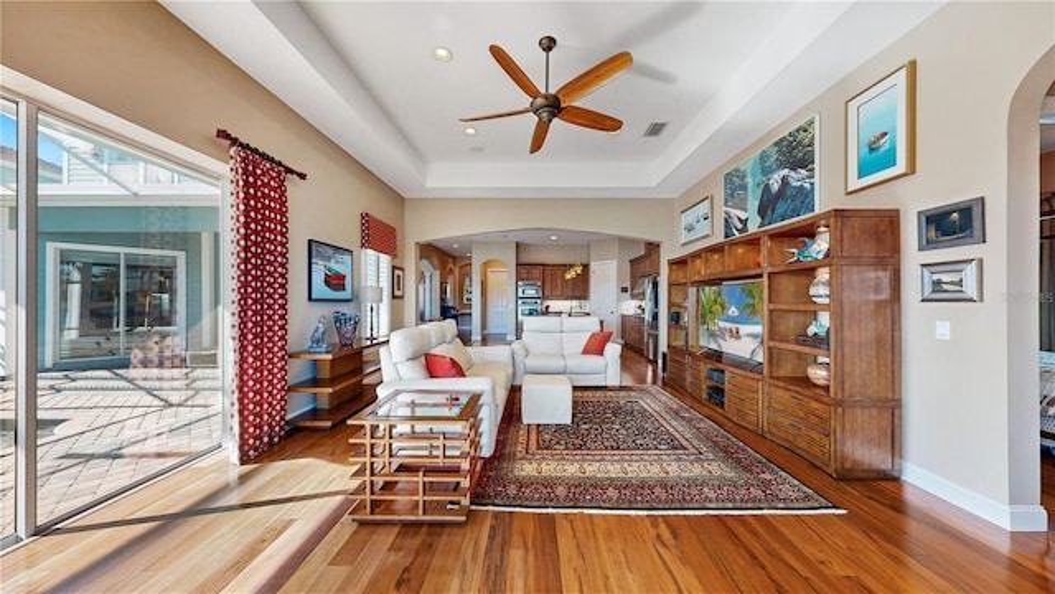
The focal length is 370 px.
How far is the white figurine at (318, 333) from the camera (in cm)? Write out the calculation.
Edges: (319, 315), (318, 351)
Actual size ≈ 33.9 cm
Apparent size = √((319 − 318)² + (351 − 315)²) = 36 px
Distance from the camera = focal length × actual size / apparent size = 370 × 33.9 / 36 = 348.4 cm
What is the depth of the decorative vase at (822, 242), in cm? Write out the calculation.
Edges: (822, 224), (821, 259)
Actual size ≈ 25.5 cm
Apparent size = √((822 − 821)² + (259 − 224)²) = 35 px
Distance from the camera = focal length × actual size / apparent size = 370 × 25.5 / 35 = 269.6 cm
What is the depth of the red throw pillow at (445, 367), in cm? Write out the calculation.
Edges: (425, 367), (463, 368)
Actual size ≈ 30.4 cm
Apparent size = √((463 − 425)² + (368 − 367)²) = 38 px
Distance from the camera = focal length × actual size / apparent size = 370 × 30.4 / 38 = 296.0 cm
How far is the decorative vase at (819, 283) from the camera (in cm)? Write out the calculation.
Edges: (819, 267), (819, 303)
Actual size ≈ 26.8 cm
Apparent size = 303 − 267 = 36 px
Distance from the camera = focal length × actual size / apparent size = 370 × 26.8 / 36 = 275.4 cm
